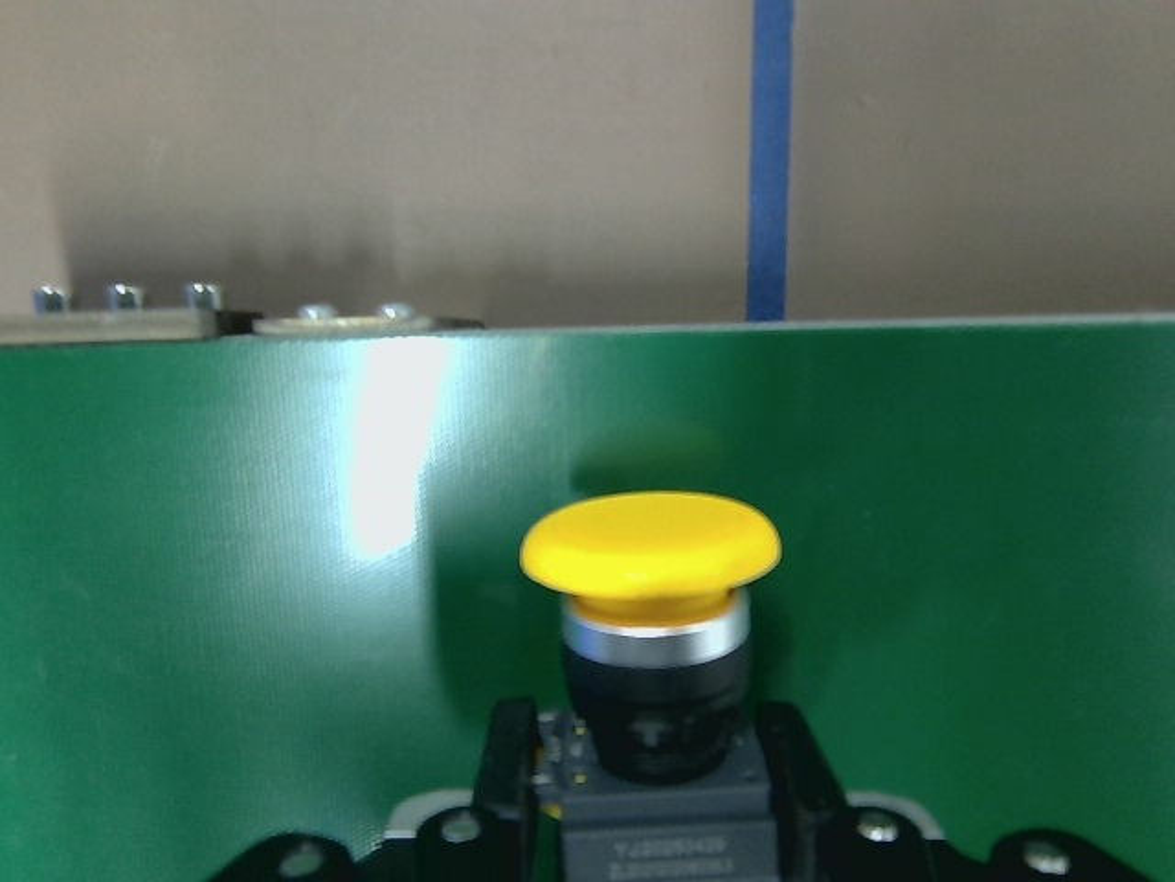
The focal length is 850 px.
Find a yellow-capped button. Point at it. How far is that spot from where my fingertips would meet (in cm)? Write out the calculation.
Where the fingertips would meet: pixel (658, 750), depth ≈ 16.0 cm
Yellow-capped button: pixel (643, 559), depth ≈ 12.8 cm
Forward = object depth - fingertip depth = 12.8 - 16.0 = -3.2 cm
Right of the fingertips ≈ -0.5 cm
Down from the fingertips ≈ -4.0 cm
Distance = √(forward² + right² + down²) = √((-3.2)² + (-0.5)² + (-4.0)²) = 5.1 cm
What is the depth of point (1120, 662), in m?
0.168
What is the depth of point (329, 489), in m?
0.162
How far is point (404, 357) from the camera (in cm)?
15.8
